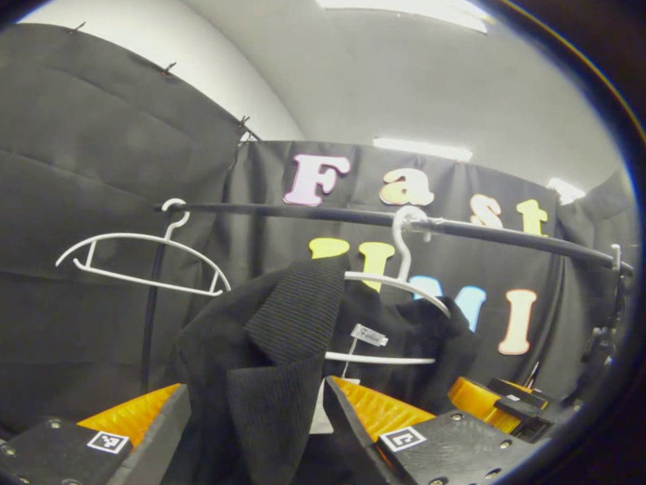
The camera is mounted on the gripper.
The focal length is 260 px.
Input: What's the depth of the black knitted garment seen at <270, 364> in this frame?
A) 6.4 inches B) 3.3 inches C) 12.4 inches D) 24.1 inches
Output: A
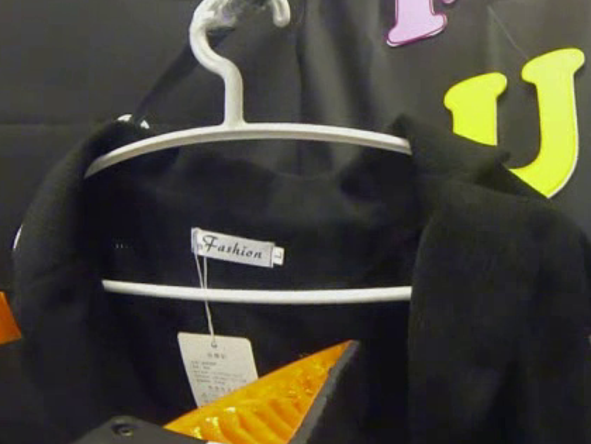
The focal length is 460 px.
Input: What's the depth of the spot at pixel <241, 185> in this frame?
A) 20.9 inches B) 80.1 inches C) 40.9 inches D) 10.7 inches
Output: D
